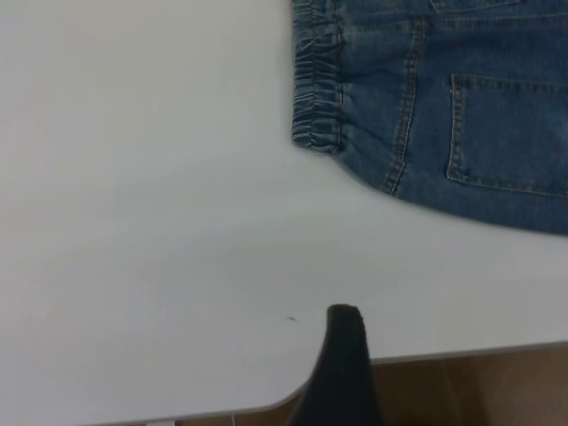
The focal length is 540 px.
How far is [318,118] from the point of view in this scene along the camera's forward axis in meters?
0.47

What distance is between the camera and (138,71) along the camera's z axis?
51.4 cm

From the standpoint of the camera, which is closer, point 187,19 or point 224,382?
point 224,382

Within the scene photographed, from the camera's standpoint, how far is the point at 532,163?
454 mm

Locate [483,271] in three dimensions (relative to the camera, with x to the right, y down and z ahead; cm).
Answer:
(14.9, 4.0, 42.2)

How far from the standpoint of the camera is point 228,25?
0.54 meters

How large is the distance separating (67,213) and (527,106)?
1.317 feet

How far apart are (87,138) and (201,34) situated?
153 millimetres

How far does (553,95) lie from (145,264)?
0.38 metres

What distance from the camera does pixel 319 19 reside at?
0.50 m

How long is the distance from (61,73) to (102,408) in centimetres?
31.3

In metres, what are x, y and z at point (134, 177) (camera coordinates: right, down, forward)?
(-0.132, -0.036, 0.464)

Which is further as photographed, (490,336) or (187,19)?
(187,19)

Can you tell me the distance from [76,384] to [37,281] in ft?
0.29

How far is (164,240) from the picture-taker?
1.434 ft

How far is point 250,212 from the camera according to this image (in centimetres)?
45.1

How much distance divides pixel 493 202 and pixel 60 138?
371mm

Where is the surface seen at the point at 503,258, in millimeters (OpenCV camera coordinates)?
(167, 31, 428)

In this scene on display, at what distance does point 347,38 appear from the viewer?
1.595 ft

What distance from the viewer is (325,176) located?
1.541 feet
